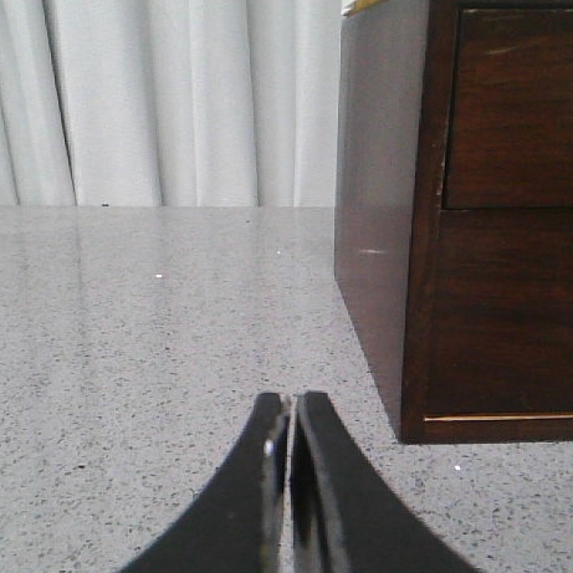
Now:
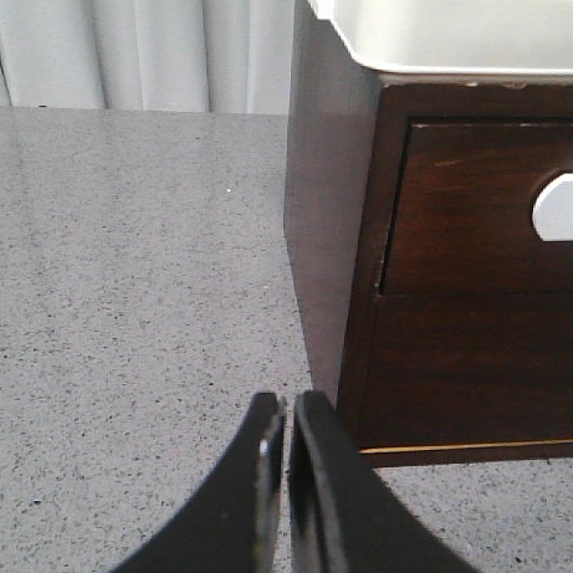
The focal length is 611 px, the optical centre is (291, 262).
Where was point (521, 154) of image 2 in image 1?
[572, 42]
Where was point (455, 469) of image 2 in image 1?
[543, 446]
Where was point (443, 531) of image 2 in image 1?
[538, 496]
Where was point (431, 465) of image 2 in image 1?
[515, 442]
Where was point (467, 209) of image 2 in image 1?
[525, 103]
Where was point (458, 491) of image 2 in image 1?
[549, 464]
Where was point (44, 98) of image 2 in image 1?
[107, 198]
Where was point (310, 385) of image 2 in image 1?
[370, 382]
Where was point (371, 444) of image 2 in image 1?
[444, 409]
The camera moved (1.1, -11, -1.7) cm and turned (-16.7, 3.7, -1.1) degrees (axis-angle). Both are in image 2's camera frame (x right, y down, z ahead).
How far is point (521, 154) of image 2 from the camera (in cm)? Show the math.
In image 1: (572, 42)
Lens distortion: small
Corrected for the turn = (572, 42) rotated by (16.7, -3.7, 1.1) degrees = (573, -173)
Parallax in y = -173 - 154 = -327 px
Pixels from centre = -173 - 262 = -435 px
Depth = (focal length * move down - pixels from centre * move ahead) / parallax = (611 * (-11) - (-435) * (-1.7)) / (-327) = (-6721 - 739.5) / (-327) = -7460.5 / (-327) = 22.8 cm
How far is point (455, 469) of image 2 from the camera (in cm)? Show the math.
In image 1: (543, 446)
Lens distortion: small
Corrected for the turn = (543, 446) rotated by (16.7, -3.7, 1.1) degrees = (486, 265)
Parallax in y = 265 - 469 = -204 px
Pixels from centre = 265 - 262 = 3 px
Depth = (focal length * move down - pixels from centre * move ahead) / parallax = (611 * (-11) - 3 * (-1.7)) / (-204) = (-6721 - (-5.1)) / (-204) = -6715.9 / (-204) = 32.9 cm
